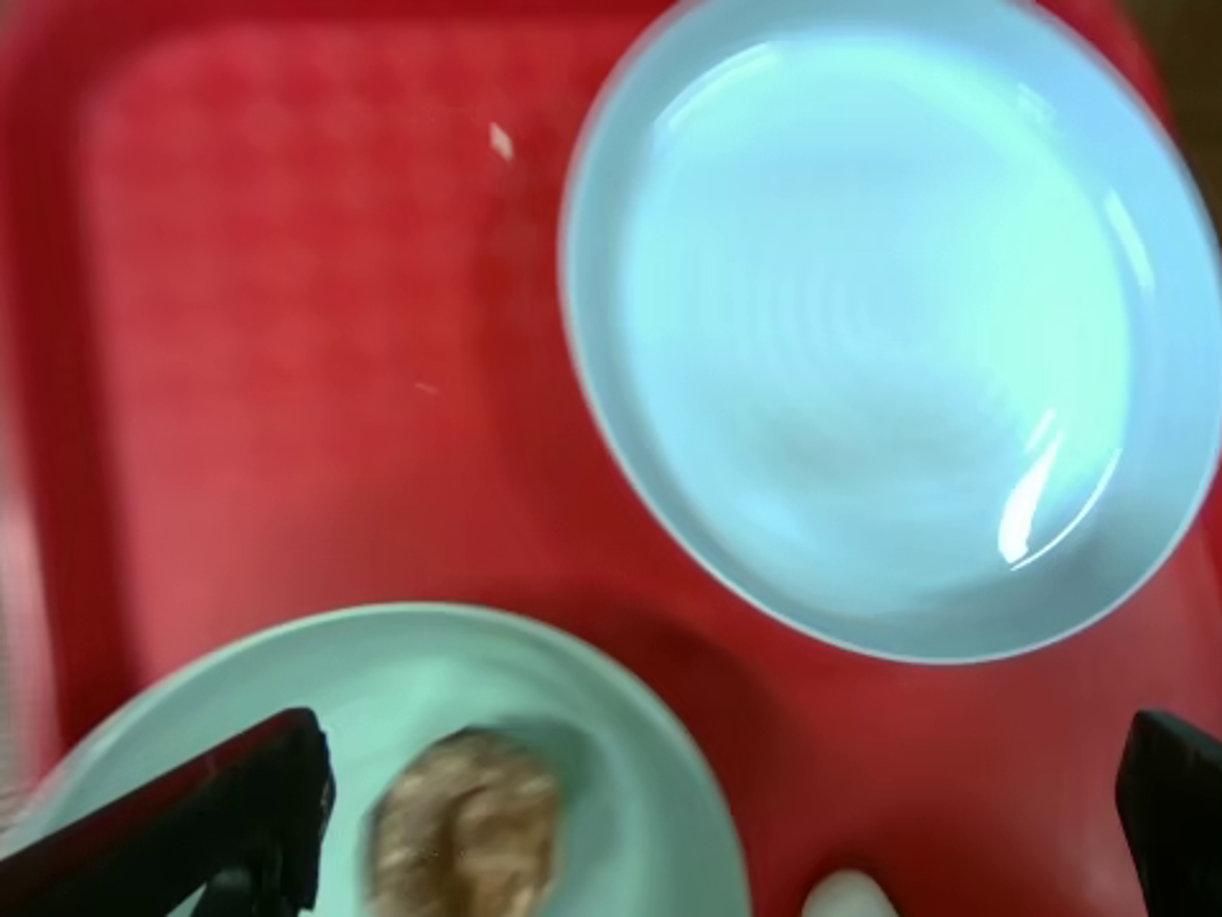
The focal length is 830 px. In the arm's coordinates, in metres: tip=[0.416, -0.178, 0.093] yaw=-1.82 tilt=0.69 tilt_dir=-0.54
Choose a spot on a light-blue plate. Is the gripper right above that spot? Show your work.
Light-blue plate: pixel (411, 673)
Going straight down, the gripper lands at: (648, 703)
Gap right in the picture ~ -0.046 m
Gap up in the picture ~ 0.004 m
Picture right, in the arm's axes = (cos(yaw), sin(yaw)) = (cos(-1.82), sin(-1.82)) = (-0.247, -0.969)
Picture up, in the arm's axes = (-sin(yaw), cos(yaw)) = (0.969, -0.247)
Move = gap right * picture right + gap up * picture up = -0.046 * (-0.247, -0.969) + 0.004 * (0.969, -0.247) = (0.015, 0.044) m
Target = tip + move = (0.416, -0.178) + (0.015, 0.044) = (0.431, -0.134) m
Length of the move = sqrt(0.015**2 + 0.044**2) = 0.046 m
Lined up (within 0.02 m)? 0.046 >= 0.02, so no
